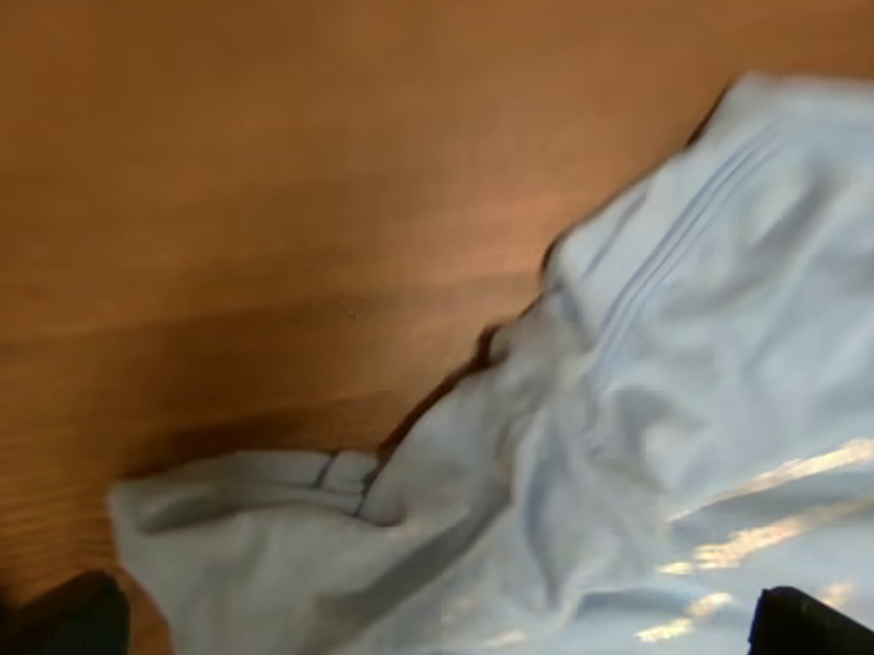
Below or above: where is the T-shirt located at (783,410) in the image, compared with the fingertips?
above
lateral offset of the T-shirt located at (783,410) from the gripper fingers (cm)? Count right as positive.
13.0
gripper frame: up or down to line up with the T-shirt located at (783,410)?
down
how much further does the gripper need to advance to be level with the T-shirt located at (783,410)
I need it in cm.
15.9
